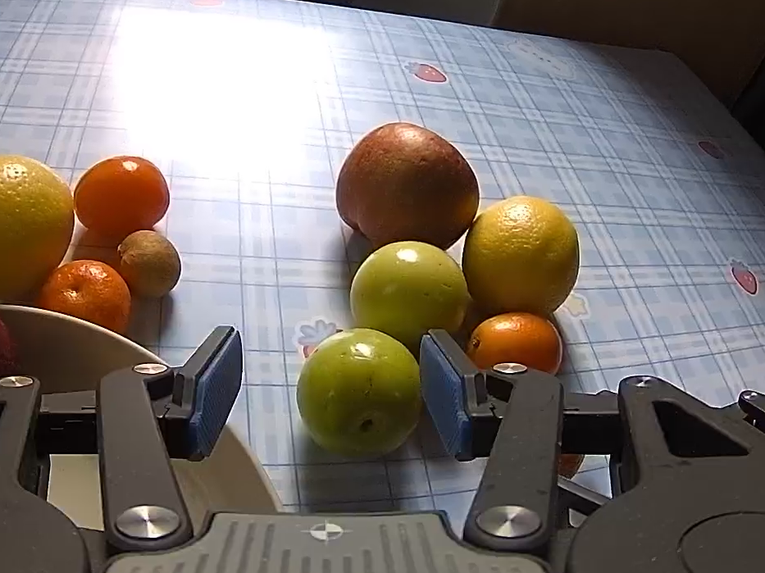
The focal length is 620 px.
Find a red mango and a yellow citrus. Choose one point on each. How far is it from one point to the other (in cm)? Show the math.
Red mango: at (405, 184), depth ≈ 26.2 cm
Yellow citrus: at (522, 253), depth ≈ 25.0 cm
Difference across the image ≈ 5.7 cm
Depth difference = 26.2 − 25.0 = 1.2 cm
Total distance = √(difference across the image² + depth difference²) = √(5.7² + 1.2²) = 5.8 cm
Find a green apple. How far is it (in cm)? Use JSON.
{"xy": [360, 403], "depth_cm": 19.6}
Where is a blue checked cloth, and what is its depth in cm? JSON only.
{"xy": [218, 98], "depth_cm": 35.9}
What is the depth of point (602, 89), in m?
0.485
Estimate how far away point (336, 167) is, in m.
0.335
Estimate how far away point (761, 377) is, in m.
0.281
